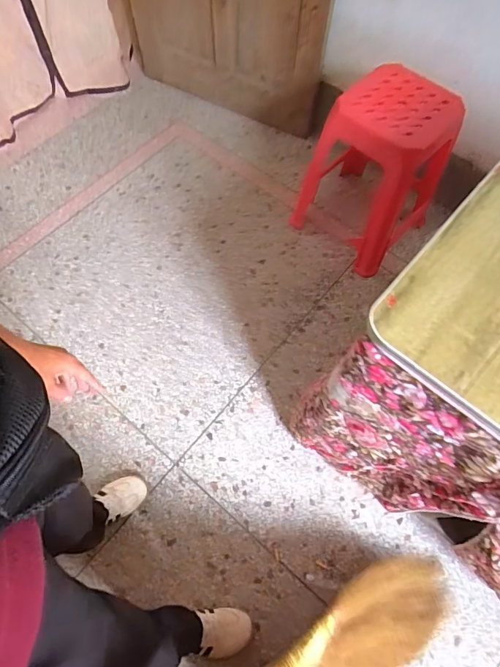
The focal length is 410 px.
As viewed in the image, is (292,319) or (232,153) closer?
(292,319)

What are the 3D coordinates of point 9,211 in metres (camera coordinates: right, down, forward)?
(-0.882, -0.446, 1.495)

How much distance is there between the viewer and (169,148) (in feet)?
5.388

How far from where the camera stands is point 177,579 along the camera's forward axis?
0.997 metres

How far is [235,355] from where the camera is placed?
126.3cm

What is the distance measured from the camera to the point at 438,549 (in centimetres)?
103.9

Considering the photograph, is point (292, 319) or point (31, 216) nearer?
point (292, 319)

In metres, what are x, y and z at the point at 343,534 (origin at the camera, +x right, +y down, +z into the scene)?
(0.244, 0.523, 1.059)

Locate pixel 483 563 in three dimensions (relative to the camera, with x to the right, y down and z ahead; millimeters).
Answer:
(471, 464, 824)

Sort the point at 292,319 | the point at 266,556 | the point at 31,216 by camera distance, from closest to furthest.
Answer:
the point at 266,556, the point at 292,319, the point at 31,216

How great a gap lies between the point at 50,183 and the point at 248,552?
56.91 inches

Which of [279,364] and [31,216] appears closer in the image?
[279,364]

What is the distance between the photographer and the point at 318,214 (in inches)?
59.87

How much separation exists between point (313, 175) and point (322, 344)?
57.1 centimetres

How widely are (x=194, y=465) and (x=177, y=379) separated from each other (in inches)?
9.99

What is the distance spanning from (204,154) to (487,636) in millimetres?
1751

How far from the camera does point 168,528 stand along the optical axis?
105.5 centimetres

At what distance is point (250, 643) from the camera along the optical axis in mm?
940

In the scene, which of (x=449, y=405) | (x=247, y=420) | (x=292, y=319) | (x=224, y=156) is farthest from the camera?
(x=224, y=156)

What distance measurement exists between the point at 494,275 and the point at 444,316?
11.1cm

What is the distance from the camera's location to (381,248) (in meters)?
1.315

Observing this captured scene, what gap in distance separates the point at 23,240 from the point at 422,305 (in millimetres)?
1394

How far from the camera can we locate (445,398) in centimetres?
53.0
